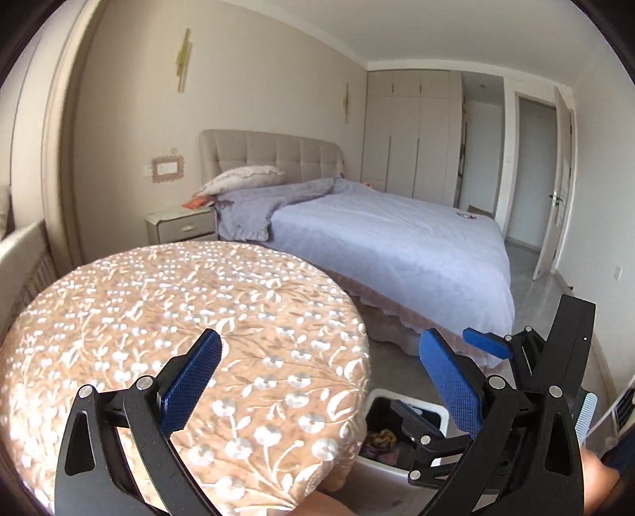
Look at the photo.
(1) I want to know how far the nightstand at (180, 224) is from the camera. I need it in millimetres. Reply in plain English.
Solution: The estimated depth of the nightstand at (180, 224) from the camera is 1432 mm.
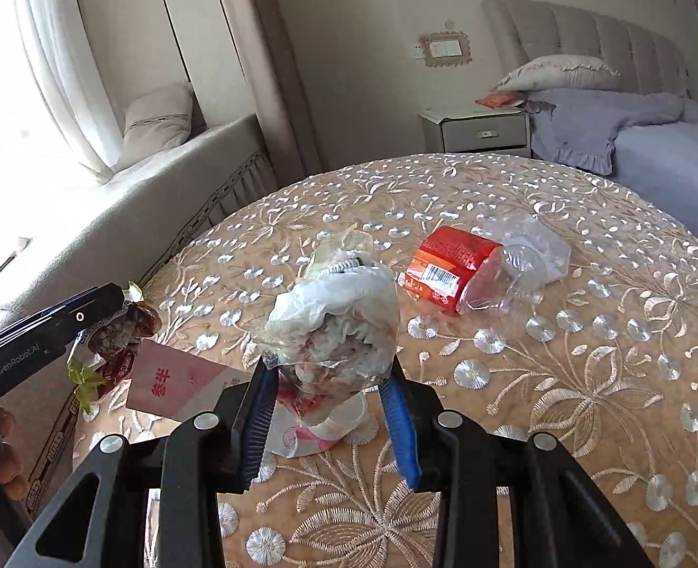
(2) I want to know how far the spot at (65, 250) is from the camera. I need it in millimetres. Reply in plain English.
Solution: The estimated depth of the spot at (65, 250) from the camera is 309 mm.
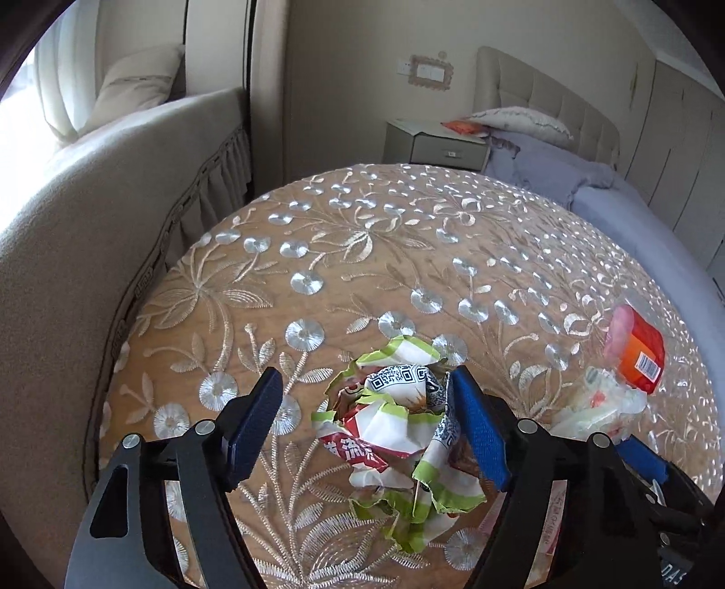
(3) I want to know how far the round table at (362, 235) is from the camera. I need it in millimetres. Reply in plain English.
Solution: The estimated depth of the round table at (362, 235) from the camera is 248 mm.
